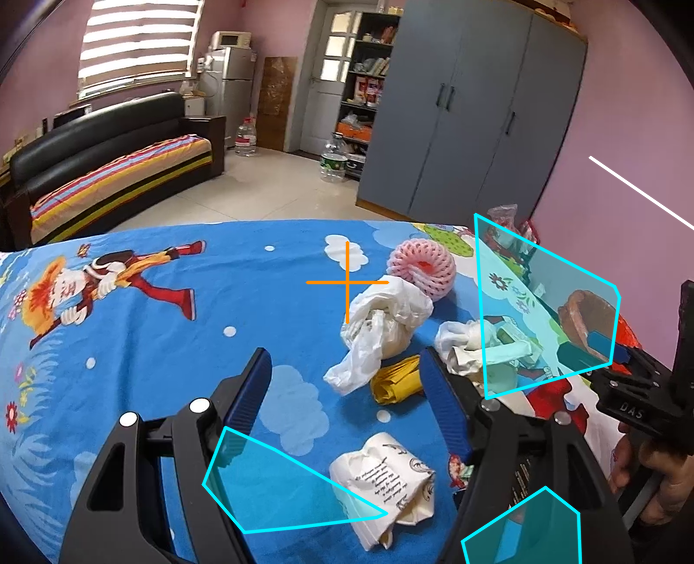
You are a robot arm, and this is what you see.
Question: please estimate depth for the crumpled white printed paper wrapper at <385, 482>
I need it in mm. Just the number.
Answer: 122

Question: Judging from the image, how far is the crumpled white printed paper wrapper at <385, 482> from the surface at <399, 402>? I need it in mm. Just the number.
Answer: 103

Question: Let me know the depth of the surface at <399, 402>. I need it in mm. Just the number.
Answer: 221

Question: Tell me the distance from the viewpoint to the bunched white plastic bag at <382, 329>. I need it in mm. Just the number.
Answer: 204

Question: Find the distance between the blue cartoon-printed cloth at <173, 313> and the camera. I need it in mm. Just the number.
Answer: 242

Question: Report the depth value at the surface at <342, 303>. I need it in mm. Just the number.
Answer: 305

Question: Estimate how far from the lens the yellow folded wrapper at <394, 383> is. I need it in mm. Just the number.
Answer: 206

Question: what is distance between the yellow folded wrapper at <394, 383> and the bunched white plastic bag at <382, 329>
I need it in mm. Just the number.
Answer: 48

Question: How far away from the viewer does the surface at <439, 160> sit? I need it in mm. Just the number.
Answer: 1511

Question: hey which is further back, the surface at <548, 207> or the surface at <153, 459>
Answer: surface at <548, 207>

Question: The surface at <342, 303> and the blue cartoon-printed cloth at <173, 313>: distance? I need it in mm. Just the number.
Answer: 192

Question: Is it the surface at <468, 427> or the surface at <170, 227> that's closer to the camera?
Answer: surface at <468, 427>

